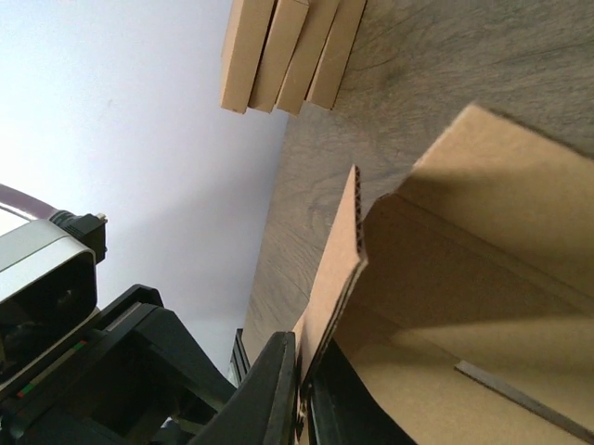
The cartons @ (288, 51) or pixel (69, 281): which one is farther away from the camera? the cartons @ (288, 51)
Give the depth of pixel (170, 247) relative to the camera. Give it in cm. about 68.6 cm
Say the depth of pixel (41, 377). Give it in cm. about 14.2 cm
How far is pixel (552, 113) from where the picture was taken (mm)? about 171 mm
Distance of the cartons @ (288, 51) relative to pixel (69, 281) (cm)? about 35.1 cm
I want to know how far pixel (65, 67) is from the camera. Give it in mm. about 588 mm
